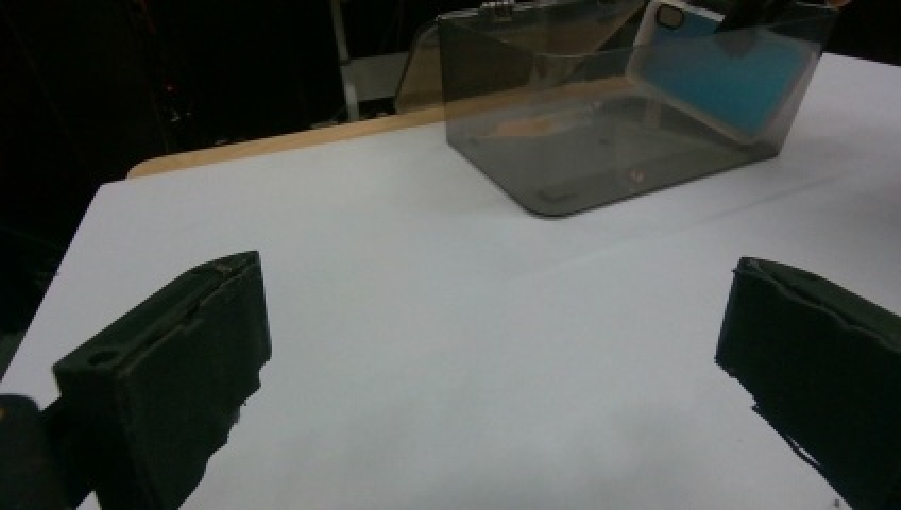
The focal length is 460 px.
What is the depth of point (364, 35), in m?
1.718
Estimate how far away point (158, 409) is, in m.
0.060
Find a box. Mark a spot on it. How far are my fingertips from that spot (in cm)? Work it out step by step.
Where the fingertips would meet: at (489, 286), depth ≈ 11.4 cm
Box: at (602, 111), depth ≈ 26.2 cm
Ahead = object depth − fingertip depth = 26.2 − 11.4 = 14.8 cm
Right of the fingertips ≈ 7.7 cm
Down from the fingertips ≈ -9.0 cm
Total distance = √(ahead² + right² + down²) = √(14.8² + 7.7² + (-9.0)²) = 19.0 cm
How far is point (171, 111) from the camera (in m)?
1.402
